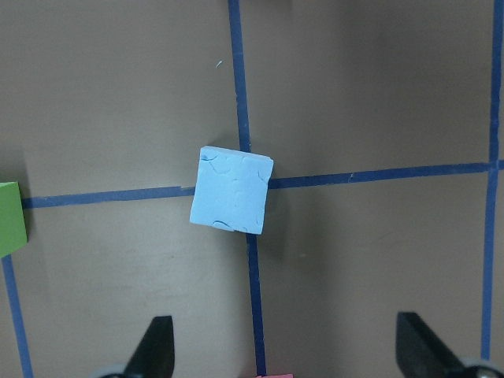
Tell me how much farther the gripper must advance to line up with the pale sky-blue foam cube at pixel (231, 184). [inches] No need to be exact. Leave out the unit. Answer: 5
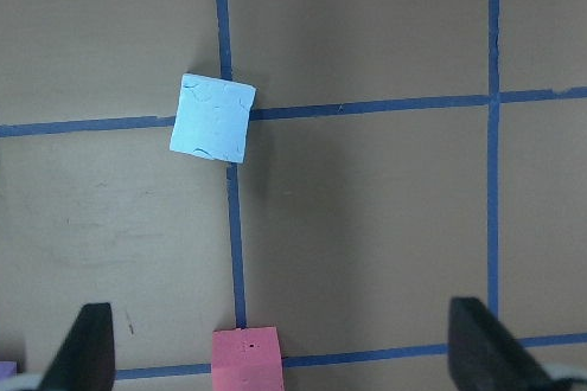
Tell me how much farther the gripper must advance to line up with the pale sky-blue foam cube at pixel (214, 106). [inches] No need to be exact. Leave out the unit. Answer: 11
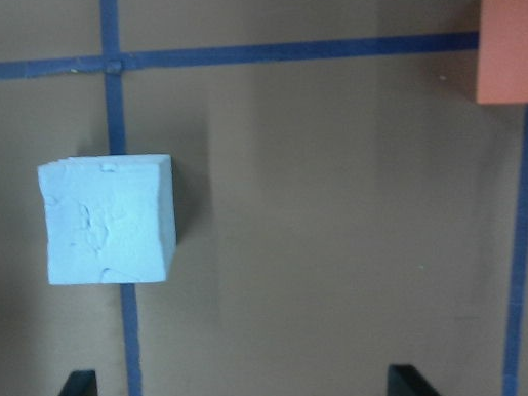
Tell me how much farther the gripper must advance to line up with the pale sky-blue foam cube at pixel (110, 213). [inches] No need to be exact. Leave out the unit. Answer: 3
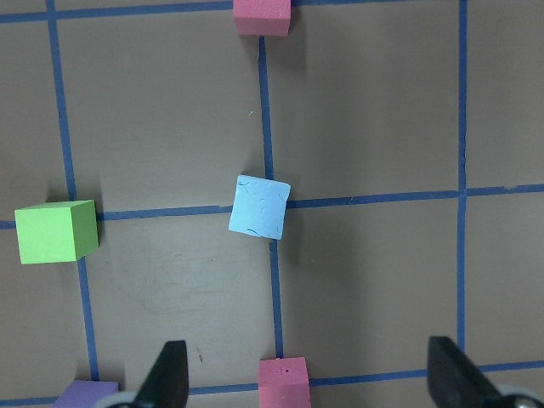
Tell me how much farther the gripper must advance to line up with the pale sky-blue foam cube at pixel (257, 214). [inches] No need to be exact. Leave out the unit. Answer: 11
